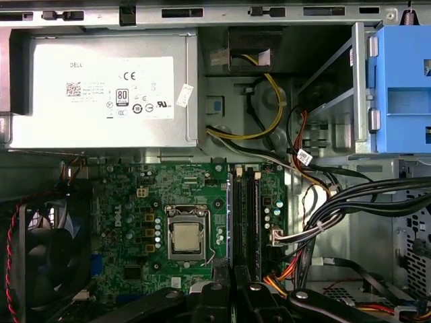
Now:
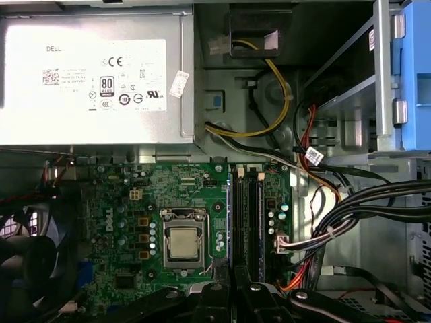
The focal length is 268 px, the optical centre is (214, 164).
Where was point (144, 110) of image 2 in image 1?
[154, 118]
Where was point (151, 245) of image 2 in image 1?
[157, 239]
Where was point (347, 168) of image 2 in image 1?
[335, 168]
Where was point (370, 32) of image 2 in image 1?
[350, 50]
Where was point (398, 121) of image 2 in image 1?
[373, 128]
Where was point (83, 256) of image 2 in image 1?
[93, 249]
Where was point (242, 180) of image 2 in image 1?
[240, 179]
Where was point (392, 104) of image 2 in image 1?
[368, 113]
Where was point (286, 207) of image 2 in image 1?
[281, 204]
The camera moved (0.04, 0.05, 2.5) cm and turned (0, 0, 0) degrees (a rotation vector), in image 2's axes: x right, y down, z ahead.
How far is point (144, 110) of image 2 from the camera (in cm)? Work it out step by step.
Same point in image 1: (154, 118)
Lens distortion: small
Without the rotation = (154, 118) rotated by (0, 0, 0) degrees = (154, 118)
Parallax in x = 154 - 144 = 10 px
Pixels from centre = 154 - 214 = -60 px
Depth = (focal length * move right - pixels from centre * move ahead) / parallax = (268 * 0.04 - (-60) * 2.5) / 10 = (10.72 - (-150)) / 10 = 160.72 / 10 = 16.1 cm
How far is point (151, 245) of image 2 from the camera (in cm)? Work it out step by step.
Same point in image 1: (157, 239)
Lens distortion: small
Without the rotation = (157, 239) rotated by (0, 0, 0) degrees = (157, 239)
Parallax in x = 157 - 151 = 6 px, too small to triangulate
Depth ~ 28.8 cm
